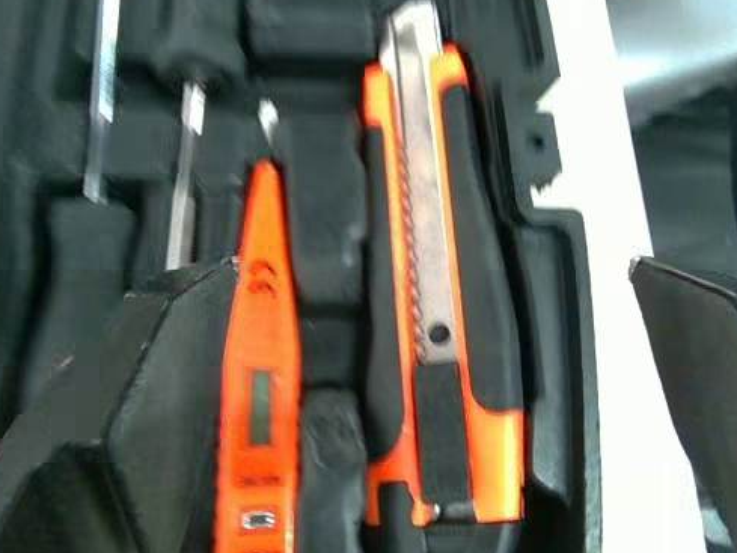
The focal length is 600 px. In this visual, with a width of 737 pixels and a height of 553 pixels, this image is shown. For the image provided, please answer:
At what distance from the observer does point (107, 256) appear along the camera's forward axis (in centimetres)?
14.1

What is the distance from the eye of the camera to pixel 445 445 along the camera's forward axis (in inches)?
5.31

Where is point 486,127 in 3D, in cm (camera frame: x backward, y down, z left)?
(-16.0, -4.1, -3.2)

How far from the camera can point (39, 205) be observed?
145 millimetres

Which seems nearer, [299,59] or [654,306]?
[654,306]

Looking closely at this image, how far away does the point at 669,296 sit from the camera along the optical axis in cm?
9.1

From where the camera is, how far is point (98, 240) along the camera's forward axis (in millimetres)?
142

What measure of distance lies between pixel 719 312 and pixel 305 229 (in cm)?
9.5

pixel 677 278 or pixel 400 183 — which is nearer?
pixel 677 278

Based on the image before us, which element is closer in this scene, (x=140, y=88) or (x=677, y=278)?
(x=677, y=278)

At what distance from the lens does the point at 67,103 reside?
152 millimetres

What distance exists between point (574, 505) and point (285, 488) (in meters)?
0.06

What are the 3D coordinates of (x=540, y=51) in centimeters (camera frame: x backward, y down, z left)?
(-16.2, -6.3, -4.8)

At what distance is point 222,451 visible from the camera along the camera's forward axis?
0.14 meters

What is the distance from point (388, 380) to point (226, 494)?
0.04 m

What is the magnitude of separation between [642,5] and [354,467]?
0.38 m

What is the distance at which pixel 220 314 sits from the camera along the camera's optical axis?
101 millimetres

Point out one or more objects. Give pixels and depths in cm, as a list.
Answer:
- thin orange tester screwdriver [259,406]: 13.6 cm
- utility knife [437,323]: 14.3 cm
